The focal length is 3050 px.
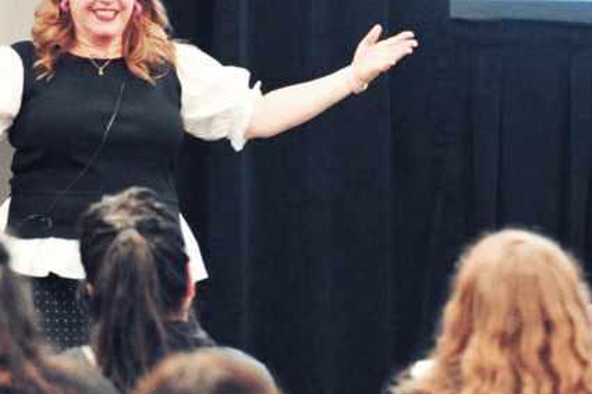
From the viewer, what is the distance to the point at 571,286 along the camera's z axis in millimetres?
3658

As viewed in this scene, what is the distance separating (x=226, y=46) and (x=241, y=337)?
0.79 m

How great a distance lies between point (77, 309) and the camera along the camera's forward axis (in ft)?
20.9

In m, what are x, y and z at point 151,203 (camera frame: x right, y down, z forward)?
(-0.21, 0.01, 4.39)

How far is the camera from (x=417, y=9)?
8802 millimetres

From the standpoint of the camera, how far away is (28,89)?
6.59 m

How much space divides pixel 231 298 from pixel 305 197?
1.41 ft

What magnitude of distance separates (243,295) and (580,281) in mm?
4617

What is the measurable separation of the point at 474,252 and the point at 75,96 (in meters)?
2.84

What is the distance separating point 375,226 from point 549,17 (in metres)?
0.90

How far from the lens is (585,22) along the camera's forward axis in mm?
9325

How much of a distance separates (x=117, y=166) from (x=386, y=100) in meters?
2.19

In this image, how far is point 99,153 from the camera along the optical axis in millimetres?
6532

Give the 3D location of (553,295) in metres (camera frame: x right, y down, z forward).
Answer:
(0.31, 0.12, 3.62)

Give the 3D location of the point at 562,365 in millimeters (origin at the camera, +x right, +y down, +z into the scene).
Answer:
(312, 198, 3576)

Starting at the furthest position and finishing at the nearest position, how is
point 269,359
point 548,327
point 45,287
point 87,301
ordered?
1. point 269,359
2. point 45,287
3. point 87,301
4. point 548,327

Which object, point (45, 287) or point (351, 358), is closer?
point (45, 287)

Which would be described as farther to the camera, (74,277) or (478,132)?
(478,132)

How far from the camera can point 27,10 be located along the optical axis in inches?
337

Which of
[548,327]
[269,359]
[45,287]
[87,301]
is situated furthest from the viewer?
[269,359]

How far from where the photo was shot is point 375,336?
28.5ft

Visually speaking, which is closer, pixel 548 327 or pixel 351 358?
pixel 548 327

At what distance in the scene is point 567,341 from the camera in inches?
142
